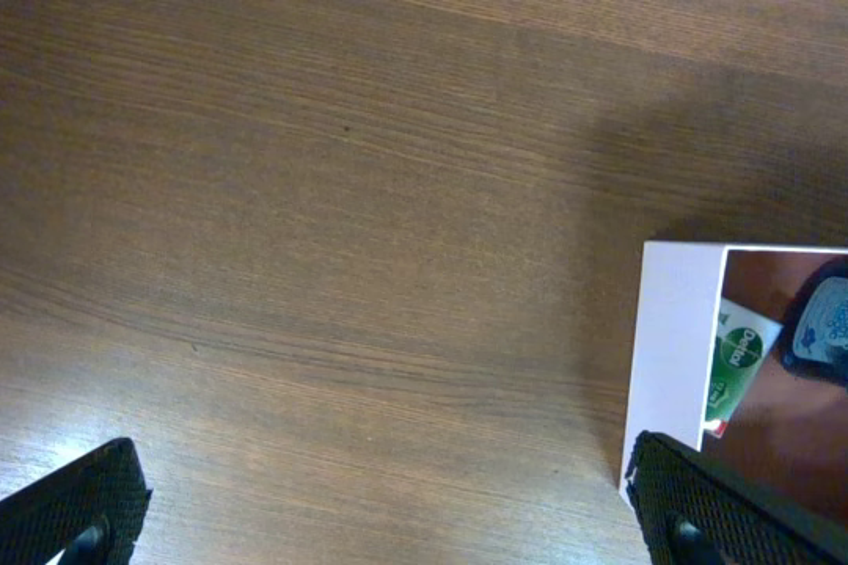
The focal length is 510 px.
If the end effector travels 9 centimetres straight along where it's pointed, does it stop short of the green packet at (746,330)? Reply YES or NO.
YES.

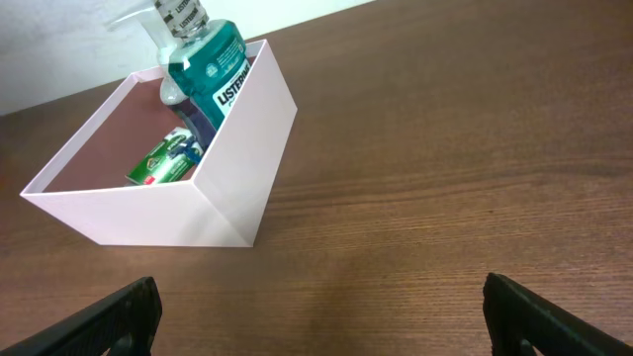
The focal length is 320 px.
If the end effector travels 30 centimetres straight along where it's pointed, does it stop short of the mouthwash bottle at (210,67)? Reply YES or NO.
NO.

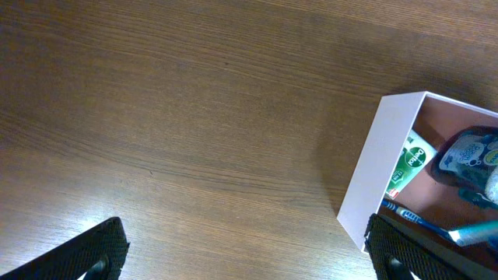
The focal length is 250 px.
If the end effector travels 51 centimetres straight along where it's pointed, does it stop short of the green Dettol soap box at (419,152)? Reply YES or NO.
NO.

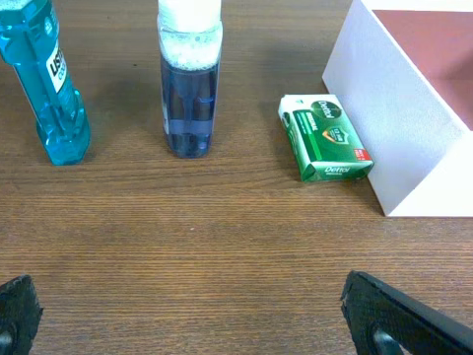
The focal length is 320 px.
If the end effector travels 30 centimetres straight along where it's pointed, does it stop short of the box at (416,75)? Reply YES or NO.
NO.

